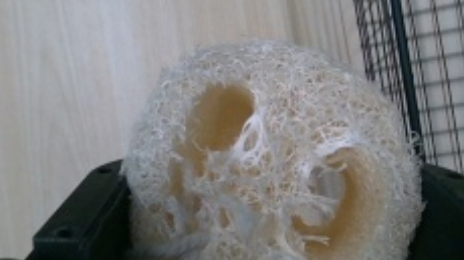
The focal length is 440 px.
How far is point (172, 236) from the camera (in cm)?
7.5
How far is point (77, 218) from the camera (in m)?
0.072
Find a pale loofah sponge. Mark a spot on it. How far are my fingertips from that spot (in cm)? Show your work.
Where the fingertips would meet: at (263, 188), depth: about 11.2 cm
Pale loofah sponge: at (273, 168), depth: about 7.3 cm
Ahead = object depth - fingertip depth = 7.3 - 11.2 = -3.9 cm
Right of the fingertips: about -0.2 cm
Down from the fingertips: about -0.6 cm
Distance = sqrt(ahead^2 + right^2 + down^2) = sqrt((-3.9)^2 + (-0.2)^2 + (-0.6)^2) = 4.0 cm
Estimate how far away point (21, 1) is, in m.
0.254
